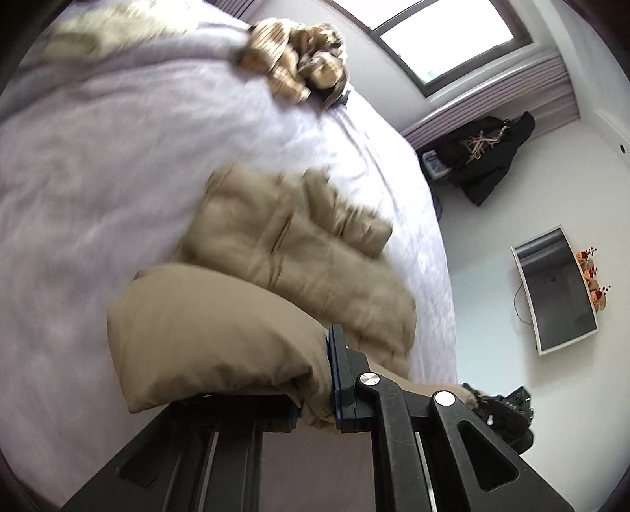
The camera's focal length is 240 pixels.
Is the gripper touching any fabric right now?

Yes, its jaws are closed on part of a tan padded garment.

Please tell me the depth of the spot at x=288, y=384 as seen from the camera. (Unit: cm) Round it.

7 centimetres

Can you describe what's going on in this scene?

A black gripper is holding up part of a tan padded garment over a bed with a pale lavender cover. More fabric lies bunched up toward the far end of the bed. Beyond it are a window, some dark clothing and a white-framed screen on a pale wall.

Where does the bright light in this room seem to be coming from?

It seems to come from the window at the top, which looks washed out to white.

